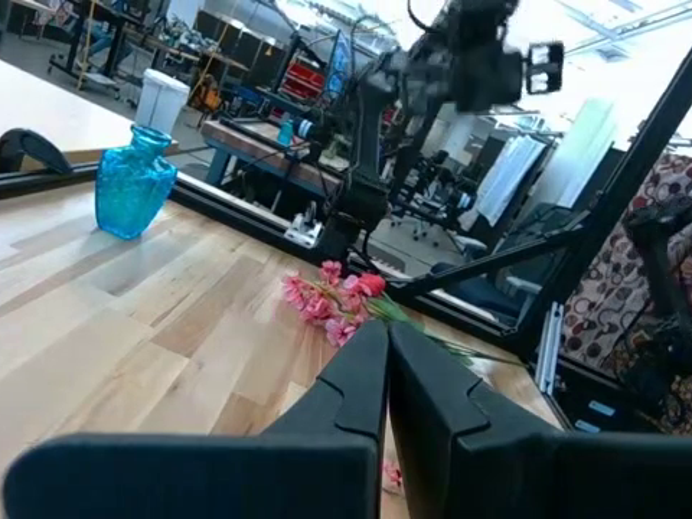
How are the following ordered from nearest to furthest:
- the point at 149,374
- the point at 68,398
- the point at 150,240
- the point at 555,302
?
the point at 68,398 < the point at 149,374 < the point at 150,240 < the point at 555,302

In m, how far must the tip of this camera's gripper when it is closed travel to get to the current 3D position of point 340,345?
0.443

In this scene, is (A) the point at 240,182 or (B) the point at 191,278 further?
(A) the point at 240,182

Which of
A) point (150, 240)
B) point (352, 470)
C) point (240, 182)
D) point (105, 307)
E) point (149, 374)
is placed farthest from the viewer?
point (240, 182)

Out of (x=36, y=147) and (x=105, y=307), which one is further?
(x=36, y=147)

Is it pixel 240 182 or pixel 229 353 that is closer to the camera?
pixel 229 353

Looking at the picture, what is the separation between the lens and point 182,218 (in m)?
0.692

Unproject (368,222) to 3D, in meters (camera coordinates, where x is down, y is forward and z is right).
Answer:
(-0.059, 0.748, 0.036)

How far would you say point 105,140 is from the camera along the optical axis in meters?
0.891

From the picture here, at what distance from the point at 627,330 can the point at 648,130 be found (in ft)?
7.756

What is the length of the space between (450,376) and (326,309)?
509 mm

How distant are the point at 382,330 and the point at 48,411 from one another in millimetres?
288

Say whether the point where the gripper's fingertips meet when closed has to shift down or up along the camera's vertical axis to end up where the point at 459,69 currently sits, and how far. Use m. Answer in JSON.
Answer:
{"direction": "up", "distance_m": 0.227}

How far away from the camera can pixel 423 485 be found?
76 mm

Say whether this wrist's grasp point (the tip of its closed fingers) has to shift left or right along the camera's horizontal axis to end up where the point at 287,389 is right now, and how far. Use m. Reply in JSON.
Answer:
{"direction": "left", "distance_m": 0.063}

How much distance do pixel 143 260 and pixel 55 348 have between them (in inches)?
7.55

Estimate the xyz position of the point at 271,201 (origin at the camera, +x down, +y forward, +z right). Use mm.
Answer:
(-231, 1858, -295)

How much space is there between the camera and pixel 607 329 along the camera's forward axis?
9.264 ft

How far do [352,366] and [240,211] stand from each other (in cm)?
74.8

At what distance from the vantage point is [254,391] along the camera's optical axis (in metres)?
0.400

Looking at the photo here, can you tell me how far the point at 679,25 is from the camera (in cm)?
376.1

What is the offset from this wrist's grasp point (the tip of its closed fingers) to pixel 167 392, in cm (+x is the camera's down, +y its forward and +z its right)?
(8.2, 24.4, -14.6)

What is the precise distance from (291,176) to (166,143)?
1190 mm

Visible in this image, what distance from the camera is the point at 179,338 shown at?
423 mm

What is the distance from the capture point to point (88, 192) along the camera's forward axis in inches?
24.76

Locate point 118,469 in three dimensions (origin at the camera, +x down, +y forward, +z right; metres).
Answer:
(0.015, 0.034, -0.017)

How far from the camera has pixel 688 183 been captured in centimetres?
278.8
